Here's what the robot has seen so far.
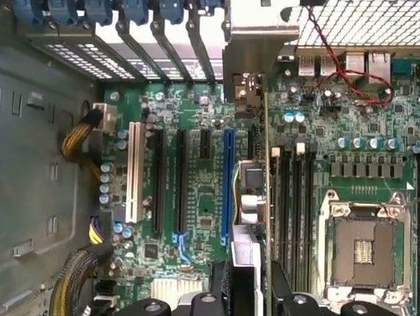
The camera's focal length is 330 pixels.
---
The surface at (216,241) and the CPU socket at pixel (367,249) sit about 13 centimetres from each other.
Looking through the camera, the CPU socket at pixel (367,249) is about 27 centimetres away.
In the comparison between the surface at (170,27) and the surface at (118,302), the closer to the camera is the surface at (170,27).
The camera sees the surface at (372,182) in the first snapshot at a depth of 28 centimetres.
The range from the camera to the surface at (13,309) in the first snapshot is 20 centimetres.
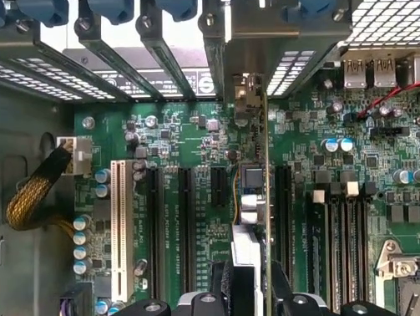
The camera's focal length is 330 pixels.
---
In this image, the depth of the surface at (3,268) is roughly 16 centimetres.
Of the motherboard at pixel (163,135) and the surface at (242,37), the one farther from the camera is the motherboard at pixel (163,135).
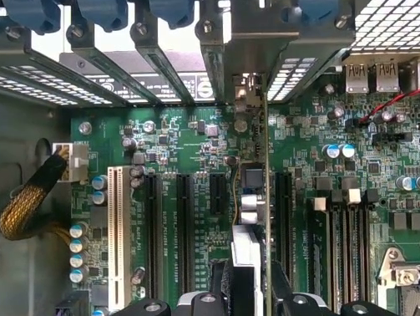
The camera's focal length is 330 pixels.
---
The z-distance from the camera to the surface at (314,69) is 13 centimetres.
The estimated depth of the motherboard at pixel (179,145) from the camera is 21 centimetres.
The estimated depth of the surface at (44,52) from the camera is 11 centimetres.
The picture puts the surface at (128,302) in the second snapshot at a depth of 22 centimetres.
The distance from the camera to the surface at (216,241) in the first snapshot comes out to 29 centimetres.
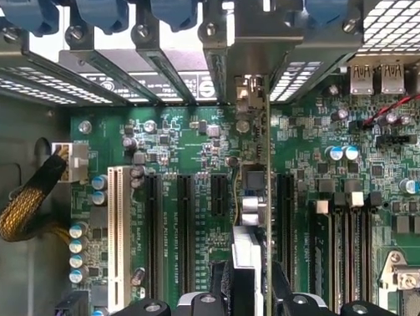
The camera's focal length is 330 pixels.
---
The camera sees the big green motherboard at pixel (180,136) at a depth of 21 centimetres.
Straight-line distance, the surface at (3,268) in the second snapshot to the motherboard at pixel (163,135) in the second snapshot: 11 centimetres.
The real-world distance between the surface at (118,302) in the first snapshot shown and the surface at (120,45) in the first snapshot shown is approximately 22 centimetres.
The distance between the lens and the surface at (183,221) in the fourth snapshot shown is 21 centimetres.
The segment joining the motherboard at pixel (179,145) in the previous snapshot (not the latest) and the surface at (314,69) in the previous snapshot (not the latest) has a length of 11 centimetres.
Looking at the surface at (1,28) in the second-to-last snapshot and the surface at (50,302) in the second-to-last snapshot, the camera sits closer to the surface at (1,28) in the second-to-last snapshot.
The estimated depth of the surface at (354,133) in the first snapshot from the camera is 28 centimetres.
